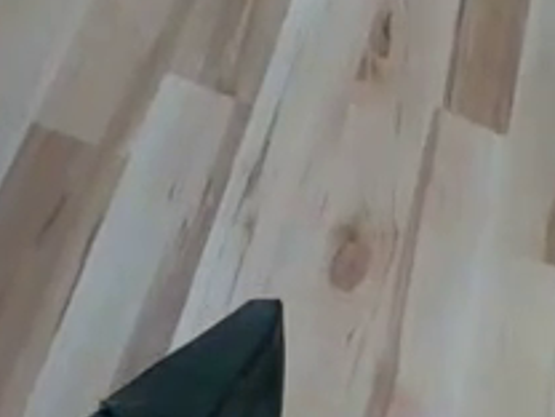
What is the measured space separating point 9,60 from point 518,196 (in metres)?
0.252

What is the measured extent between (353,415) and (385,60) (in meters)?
0.184

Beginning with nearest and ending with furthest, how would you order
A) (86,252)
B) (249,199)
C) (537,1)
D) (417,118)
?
(86,252), (249,199), (417,118), (537,1)

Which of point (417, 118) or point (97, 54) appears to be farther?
point (417, 118)

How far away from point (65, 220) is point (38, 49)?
0.082 metres

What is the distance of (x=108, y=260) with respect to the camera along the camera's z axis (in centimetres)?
36.7

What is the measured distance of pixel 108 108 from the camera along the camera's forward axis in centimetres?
39.4

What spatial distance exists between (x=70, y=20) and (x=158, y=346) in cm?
15.6

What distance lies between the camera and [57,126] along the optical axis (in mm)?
383

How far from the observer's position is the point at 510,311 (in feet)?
1.341

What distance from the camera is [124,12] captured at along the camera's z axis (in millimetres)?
415

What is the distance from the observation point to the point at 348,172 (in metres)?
0.415

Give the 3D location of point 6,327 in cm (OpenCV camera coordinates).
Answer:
(-10.3, 4.6, 34.6)

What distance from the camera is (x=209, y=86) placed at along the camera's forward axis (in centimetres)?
41.2

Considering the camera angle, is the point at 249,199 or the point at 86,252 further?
the point at 249,199

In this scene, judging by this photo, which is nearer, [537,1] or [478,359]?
[478,359]

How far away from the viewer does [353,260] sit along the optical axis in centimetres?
39.7

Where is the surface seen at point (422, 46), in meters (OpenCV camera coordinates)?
(0.079, -0.087, 0.457)

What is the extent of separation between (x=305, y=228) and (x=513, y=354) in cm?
11.5

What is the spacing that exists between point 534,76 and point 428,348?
0.177 meters

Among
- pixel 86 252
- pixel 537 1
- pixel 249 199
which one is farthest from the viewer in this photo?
pixel 537 1

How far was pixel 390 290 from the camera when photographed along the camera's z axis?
397mm

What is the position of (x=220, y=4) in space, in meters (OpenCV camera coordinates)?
(-0.027, -0.101, 0.432)
